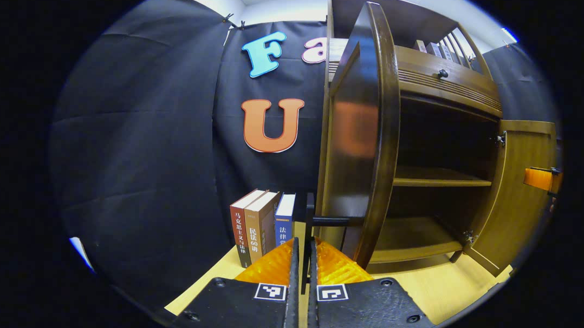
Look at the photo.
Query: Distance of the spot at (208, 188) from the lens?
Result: Around 29.9 in.
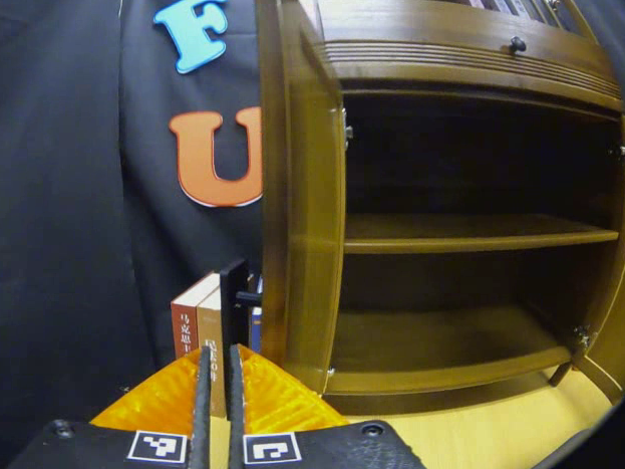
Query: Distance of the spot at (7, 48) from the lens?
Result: Around 13.2 in.
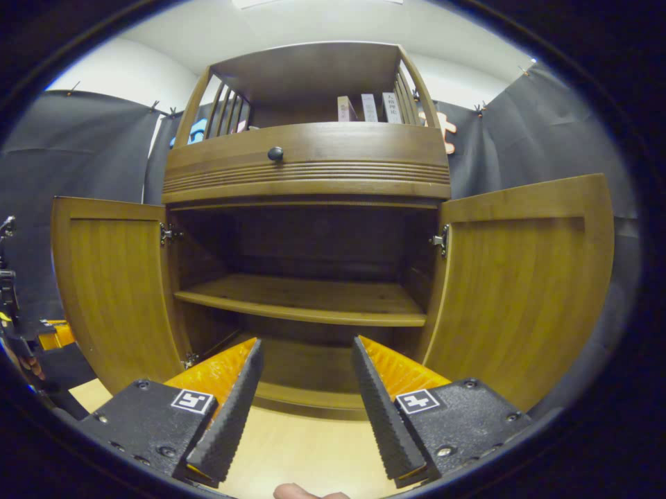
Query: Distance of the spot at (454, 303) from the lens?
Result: Around 11.0 in.
